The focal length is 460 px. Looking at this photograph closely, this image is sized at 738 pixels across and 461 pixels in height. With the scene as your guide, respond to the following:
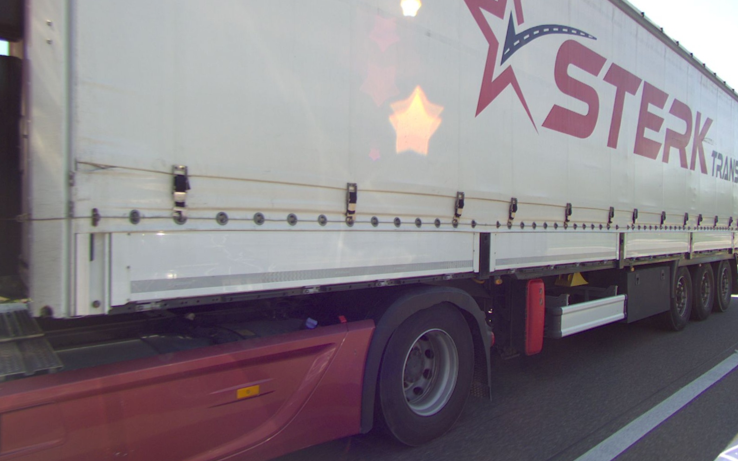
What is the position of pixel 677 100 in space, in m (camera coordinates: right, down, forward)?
(4.20, -1.70, 6.29)

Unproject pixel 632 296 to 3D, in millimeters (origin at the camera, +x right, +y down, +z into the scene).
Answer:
(3192, 766, 5614)

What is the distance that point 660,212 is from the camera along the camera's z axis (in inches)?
238

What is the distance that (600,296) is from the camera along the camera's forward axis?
18.8ft

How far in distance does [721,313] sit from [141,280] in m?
9.64

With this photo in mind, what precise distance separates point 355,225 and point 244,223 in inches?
28.6

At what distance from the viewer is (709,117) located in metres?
7.38

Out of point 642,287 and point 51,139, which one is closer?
point 51,139

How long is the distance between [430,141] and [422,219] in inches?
20.5

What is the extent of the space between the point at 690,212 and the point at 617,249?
2.56m

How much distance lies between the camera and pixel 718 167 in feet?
25.3

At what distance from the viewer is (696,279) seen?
7.29 m

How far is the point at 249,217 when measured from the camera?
2292mm

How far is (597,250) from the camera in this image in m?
4.88

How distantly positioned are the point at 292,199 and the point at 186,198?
1.82 ft

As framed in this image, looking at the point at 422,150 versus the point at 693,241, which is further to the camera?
the point at 693,241

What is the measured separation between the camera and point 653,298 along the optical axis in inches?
237

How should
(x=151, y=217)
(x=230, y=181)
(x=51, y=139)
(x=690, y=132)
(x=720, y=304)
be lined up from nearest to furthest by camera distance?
(x=51, y=139) < (x=151, y=217) < (x=230, y=181) < (x=690, y=132) < (x=720, y=304)

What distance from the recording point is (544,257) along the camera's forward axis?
13.6 feet

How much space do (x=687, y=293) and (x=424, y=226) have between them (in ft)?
19.8

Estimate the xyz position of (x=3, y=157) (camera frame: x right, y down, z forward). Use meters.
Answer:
(-1.34, -0.26, 1.67)

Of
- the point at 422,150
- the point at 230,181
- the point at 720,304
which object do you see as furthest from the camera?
the point at 720,304

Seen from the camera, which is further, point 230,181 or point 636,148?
point 636,148
